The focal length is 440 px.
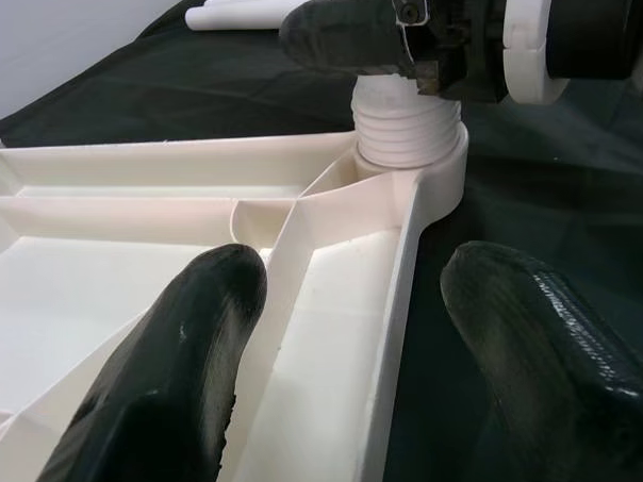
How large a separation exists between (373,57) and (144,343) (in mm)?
126

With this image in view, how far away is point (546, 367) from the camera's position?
0.063 m

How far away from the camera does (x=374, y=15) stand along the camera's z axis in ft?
0.456

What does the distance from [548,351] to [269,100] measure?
0.337 m

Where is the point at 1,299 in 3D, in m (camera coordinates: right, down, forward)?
(-0.180, 0.033, 0.239)

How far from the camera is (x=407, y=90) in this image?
6.91 inches

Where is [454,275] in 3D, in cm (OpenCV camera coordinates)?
(3.0, 0.8, 9.7)

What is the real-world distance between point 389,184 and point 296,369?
9.5cm

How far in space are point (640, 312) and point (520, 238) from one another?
0.188 feet

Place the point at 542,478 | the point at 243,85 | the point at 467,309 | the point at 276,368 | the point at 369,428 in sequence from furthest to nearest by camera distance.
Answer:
the point at 243,85 > the point at 276,368 > the point at 369,428 > the point at 467,309 > the point at 542,478

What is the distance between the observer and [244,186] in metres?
0.260

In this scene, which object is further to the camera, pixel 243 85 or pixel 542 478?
pixel 243 85

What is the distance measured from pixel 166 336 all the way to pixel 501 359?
56 millimetres

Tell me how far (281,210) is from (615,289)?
149 millimetres

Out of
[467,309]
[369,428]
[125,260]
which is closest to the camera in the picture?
[467,309]

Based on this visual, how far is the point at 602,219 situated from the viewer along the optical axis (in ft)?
0.676

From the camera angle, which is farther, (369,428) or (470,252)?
(369,428)

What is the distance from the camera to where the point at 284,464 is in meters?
0.152

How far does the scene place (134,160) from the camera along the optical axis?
26.9 centimetres

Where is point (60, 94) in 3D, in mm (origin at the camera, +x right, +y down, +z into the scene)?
(-302, -170, 492)

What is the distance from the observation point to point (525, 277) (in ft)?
0.244

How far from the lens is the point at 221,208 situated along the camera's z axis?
0.714 ft

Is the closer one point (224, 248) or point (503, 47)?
point (224, 248)
